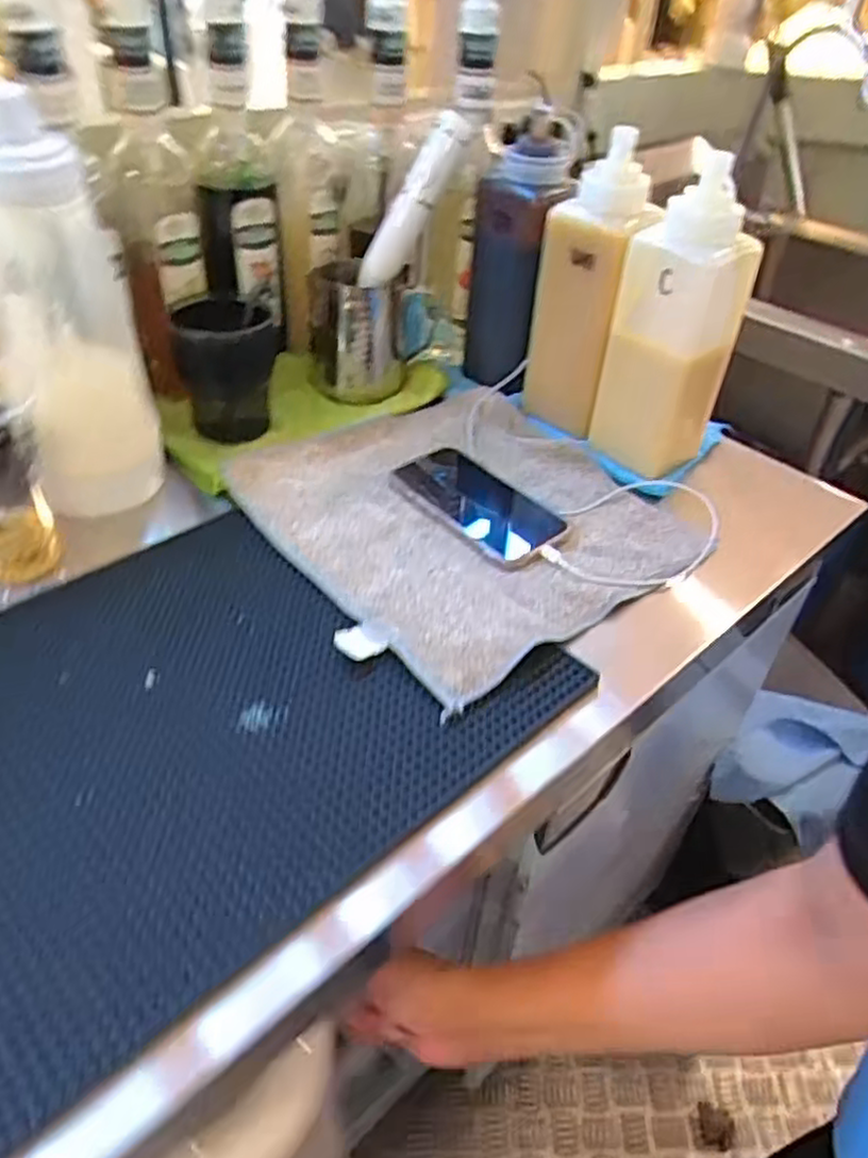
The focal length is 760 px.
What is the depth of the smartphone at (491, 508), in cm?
62.0
